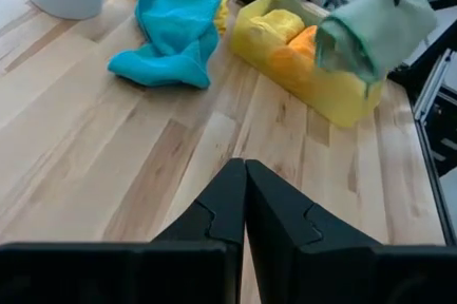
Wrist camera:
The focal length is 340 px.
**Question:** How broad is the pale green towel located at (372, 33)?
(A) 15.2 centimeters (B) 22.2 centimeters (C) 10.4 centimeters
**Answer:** C

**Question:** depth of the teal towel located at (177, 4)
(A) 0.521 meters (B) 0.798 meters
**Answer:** A

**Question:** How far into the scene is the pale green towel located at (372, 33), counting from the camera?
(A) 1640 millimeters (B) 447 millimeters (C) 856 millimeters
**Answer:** B

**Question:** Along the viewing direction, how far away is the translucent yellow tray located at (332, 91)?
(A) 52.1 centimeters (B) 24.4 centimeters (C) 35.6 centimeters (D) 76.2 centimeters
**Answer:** A

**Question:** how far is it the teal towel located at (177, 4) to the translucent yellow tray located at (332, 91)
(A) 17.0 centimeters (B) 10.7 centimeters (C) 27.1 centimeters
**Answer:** C

